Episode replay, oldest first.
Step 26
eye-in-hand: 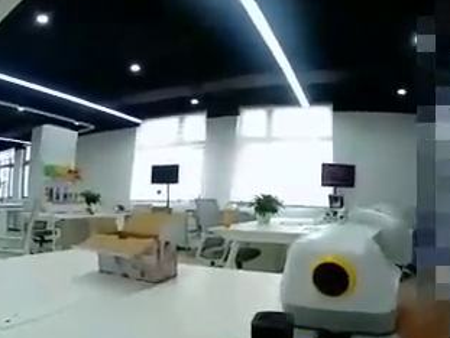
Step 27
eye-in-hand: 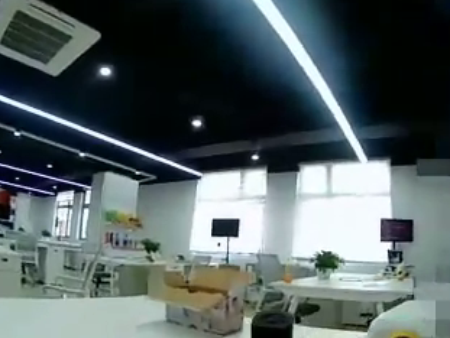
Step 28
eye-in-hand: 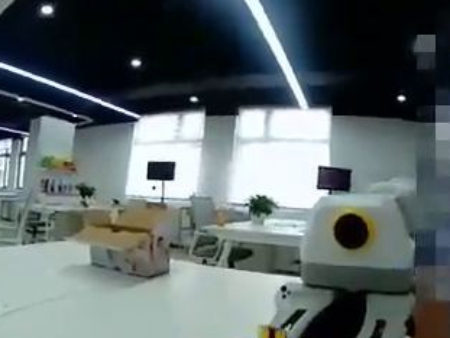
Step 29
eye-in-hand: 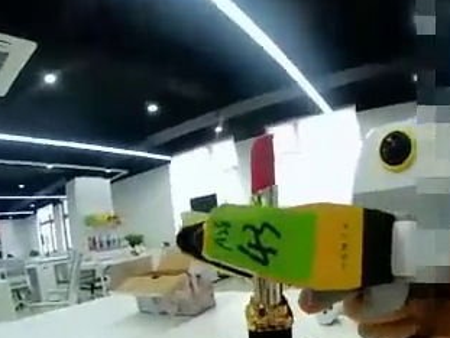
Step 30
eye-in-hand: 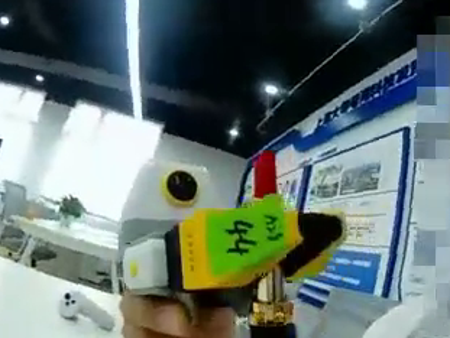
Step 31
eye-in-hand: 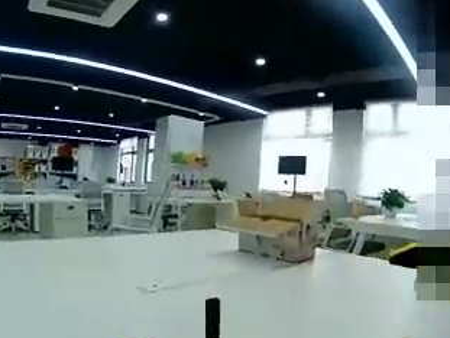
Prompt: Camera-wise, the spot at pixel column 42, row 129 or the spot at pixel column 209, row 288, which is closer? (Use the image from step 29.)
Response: The spot at pixel column 209, row 288

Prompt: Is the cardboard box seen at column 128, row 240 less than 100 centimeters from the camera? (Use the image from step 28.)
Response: Yes

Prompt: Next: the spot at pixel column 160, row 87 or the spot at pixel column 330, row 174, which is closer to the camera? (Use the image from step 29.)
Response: The spot at pixel column 160, row 87

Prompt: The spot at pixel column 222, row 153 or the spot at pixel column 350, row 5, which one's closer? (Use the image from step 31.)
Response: The spot at pixel column 350, row 5

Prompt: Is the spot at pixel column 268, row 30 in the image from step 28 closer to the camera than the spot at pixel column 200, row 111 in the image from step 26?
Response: Yes

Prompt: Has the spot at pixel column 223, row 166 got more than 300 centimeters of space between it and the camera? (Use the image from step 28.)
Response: Yes

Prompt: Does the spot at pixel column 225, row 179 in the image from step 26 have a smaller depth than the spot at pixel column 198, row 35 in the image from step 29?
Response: No

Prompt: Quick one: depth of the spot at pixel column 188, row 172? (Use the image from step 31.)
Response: 478 centimeters

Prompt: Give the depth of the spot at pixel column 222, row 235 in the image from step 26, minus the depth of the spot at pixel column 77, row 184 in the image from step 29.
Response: -231 centimeters

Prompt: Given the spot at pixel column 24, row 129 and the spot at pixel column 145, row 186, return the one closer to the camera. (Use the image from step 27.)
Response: The spot at pixel column 24, row 129

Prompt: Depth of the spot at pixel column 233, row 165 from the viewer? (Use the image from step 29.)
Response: 559 centimeters

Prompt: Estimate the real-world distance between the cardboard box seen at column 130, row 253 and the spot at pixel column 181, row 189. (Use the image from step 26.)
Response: 463 centimeters

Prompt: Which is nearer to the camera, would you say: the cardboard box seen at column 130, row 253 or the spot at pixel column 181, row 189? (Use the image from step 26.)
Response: The cardboard box seen at column 130, row 253

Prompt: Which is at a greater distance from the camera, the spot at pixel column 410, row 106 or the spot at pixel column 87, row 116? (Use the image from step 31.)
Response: The spot at pixel column 87, row 116

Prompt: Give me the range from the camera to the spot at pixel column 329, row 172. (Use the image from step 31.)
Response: 495 centimeters

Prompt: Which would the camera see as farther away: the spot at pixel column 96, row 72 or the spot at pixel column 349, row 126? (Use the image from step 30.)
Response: The spot at pixel column 96, row 72

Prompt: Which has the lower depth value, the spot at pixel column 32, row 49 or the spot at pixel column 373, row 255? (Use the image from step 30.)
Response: The spot at pixel column 373, row 255

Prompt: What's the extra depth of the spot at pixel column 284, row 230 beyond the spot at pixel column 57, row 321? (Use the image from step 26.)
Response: 189 centimeters

